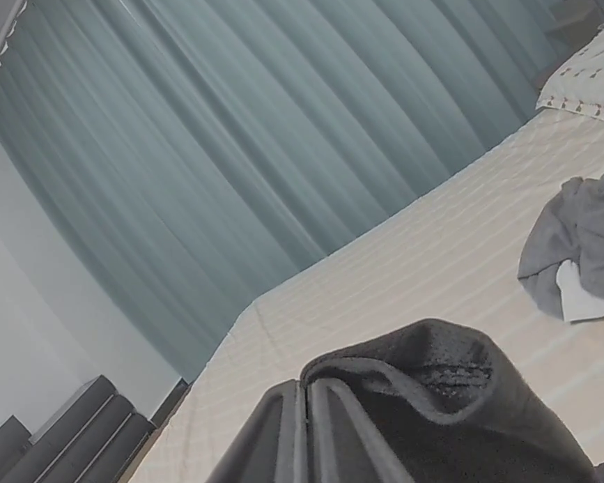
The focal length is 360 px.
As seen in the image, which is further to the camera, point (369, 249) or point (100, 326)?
point (100, 326)

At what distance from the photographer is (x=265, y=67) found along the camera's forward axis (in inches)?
63.40

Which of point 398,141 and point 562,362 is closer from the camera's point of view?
point 562,362

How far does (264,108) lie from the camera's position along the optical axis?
66.87 inches

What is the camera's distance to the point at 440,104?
1490mm

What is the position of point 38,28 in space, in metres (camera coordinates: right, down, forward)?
(-1.788, -1.378, 1.821)

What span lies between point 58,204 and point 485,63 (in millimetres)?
2853

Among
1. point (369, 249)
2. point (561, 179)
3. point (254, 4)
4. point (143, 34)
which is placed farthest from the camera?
point (143, 34)

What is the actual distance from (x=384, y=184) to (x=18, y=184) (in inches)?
104.89

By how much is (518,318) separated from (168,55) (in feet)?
6.328

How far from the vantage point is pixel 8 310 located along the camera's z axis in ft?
7.063

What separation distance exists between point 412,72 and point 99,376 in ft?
8.793

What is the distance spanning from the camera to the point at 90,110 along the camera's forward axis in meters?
1.963

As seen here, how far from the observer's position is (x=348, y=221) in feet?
6.036

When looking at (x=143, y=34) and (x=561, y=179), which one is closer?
(x=561, y=179)

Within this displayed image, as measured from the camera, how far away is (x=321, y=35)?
148.7 centimetres

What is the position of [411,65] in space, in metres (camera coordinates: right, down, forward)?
(0.493, -0.772, 1.450)

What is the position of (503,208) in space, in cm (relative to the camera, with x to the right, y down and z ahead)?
(51.6, -7.6, 85.3)

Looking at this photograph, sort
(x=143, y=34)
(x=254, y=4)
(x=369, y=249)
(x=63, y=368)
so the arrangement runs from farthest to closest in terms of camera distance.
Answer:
1. (x=63, y=368)
2. (x=143, y=34)
3. (x=254, y=4)
4. (x=369, y=249)

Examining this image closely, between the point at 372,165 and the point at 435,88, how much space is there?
462 millimetres

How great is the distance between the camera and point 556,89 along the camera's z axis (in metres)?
0.988

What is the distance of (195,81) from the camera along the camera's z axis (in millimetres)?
1723

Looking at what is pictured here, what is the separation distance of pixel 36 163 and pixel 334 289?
2443 mm
